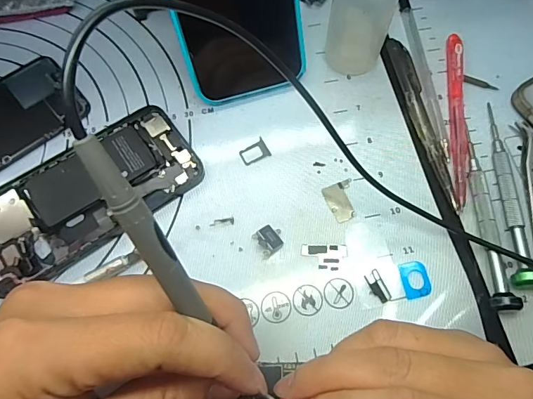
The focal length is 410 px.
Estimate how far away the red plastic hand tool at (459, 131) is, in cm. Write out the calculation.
Opposite edges: (452, 33), (463, 208)
Actual size across the view ≈ 11.6 cm
Apparent size = √((463 - 452)² + (208 - 33)²) = 175 px
Distance = focal length · actual size / apparent size = 410 · 11.6 / 175 = 27.2 cm
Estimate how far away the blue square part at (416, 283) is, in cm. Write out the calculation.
Opposite edges: (410, 261), (420, 298)
Actual size across the view ≈ 2.2 cm
Apparent size = √((420 - 410)² + (298 - 261)²) = 38 px
Distance = focal length · actual size / apparent size = 410 · 2.2 / 38 = 23.7 cm
